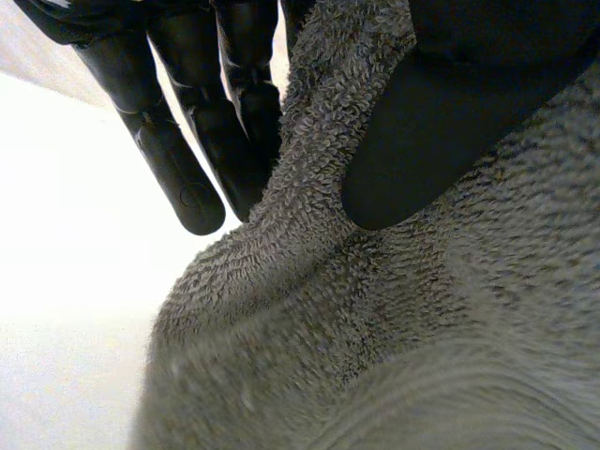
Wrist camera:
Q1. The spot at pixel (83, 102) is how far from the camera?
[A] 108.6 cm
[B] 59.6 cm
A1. B

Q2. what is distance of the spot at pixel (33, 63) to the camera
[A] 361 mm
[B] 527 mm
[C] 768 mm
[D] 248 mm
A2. B

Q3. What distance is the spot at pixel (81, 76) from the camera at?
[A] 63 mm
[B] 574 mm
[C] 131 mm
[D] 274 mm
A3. B

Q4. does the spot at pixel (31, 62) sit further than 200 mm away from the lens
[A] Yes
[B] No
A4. A

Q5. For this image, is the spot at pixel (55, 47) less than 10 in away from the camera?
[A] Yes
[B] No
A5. B

